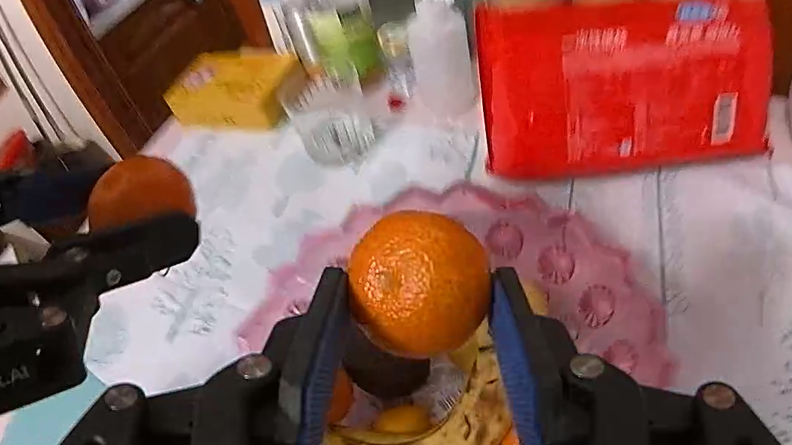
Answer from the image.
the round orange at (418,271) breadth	3.6 cm.
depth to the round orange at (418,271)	10.7 cm.
